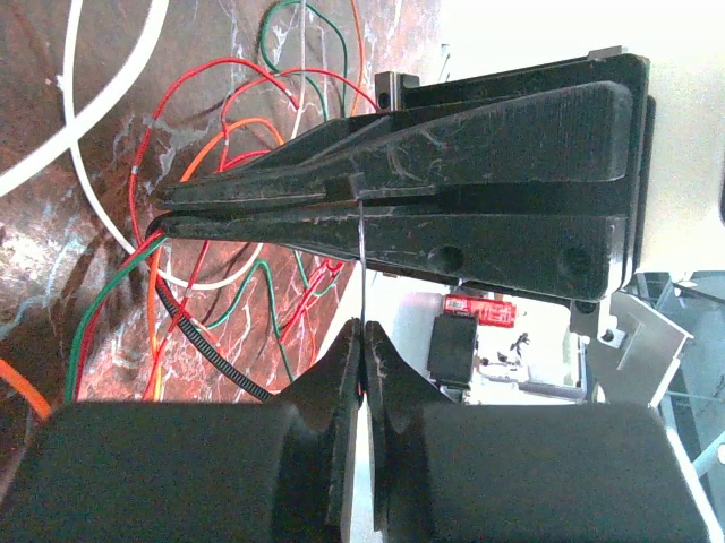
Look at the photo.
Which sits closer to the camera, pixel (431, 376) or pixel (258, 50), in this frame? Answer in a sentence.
Looking at pixel (431, 376) and pixel (258, 50), the camera sits closer to pixel (258, 50).
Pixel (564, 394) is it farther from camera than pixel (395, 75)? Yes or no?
yes
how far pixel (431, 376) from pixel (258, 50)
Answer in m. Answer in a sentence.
A string stretched from pixel (431, 376) to pixel (258, 50) would measure 0.667 m.
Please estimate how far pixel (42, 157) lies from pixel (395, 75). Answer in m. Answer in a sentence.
The estimated distance from pixel (395, 75) to pixel (42, 157) is 0.117 m.
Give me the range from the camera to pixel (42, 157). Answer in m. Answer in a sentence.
Looking through the camera, pixel (42, 157) is about 0.104 m away.
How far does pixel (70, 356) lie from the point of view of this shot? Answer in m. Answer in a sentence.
The distance between the lens and pixel (70, 356) is 0.115 m.
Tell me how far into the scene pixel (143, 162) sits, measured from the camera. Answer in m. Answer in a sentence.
Relative to the camera, pixel (143, 162) sits at a depth of 0.133 m.
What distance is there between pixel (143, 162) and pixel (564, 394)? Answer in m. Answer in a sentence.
The distance of pixel (143, 162) from pixel (564, 394) is about 3.285 m.
